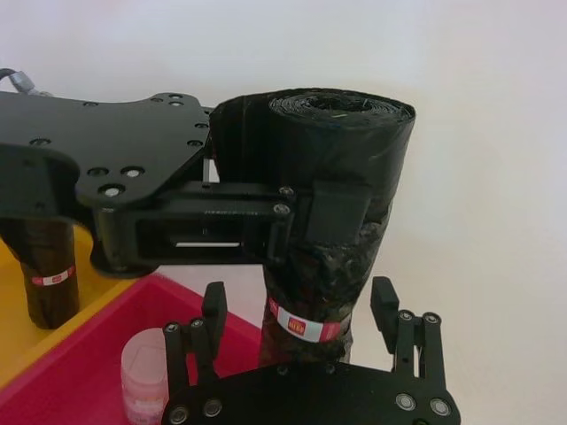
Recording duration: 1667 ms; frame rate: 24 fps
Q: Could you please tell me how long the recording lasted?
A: The recording lasted 1667 ms.
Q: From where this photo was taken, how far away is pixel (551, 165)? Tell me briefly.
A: It's about 7.8 inches away.
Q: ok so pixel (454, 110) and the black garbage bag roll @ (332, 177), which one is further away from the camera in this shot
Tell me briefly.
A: Probably pixel (454, 110).
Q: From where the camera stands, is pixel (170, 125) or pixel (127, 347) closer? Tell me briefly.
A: I'd say pixel (170, 125).
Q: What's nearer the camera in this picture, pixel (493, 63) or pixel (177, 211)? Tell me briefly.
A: Pixel (177, 211), I think.
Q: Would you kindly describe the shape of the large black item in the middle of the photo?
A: It is roughly cylindrical, with a spiral of wound layers visible at its top end.
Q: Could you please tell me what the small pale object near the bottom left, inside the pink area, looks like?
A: A clear, cylindrical container
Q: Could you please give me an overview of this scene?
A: A black robotic arm or gripper is in the foreground, with a black roll of plastic bags bound by a red and white label near its jaws. At the lower left are a yellow area with another dark, labelled item and a pink-red area with a clear container. The background is a plain, pale wall.
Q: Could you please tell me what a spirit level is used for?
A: A spirit level is used to check whether a surface is perfectly horizontal or vertical.
